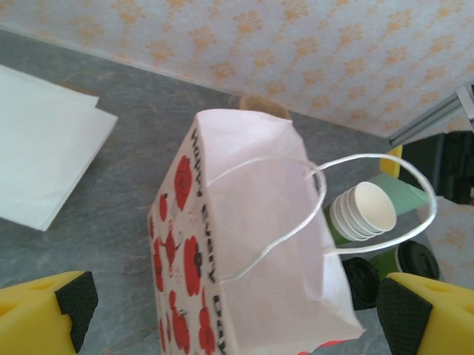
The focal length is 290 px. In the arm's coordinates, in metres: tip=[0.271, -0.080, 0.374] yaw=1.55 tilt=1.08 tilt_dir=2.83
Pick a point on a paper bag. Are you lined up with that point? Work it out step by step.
Paper bag: at (211, 221)
Spot straight below the gripper: (108, 337)
Error right in the image ≈ 0.032 m
Error up in the image ≈ 0.069 m
Image right, in the arm's axes = (cos(yaw), sin(yaw)) = (cos(1.55), sin(1.55)) = (0.021, 1.000)
Image up, in the arm's axes = (-sin(yaw), cos(yaw)) = (-1.000, 0.021)
Move = error right × image right + error up × image up = 0.032 × (0.021, 1.000) + 0.069 × (-1.000, 0.021) = (-0.068, 0.033) m
Goal = tip + move = (0.271, -0.080) + (-0.068, 0.033) = (0.203, -0.047) m
Length of the move = √((-0.068)² + 0.033²) = 0.076 m
Lined up (within 0.02 m)? 0.076 ≥ 0.02, so no
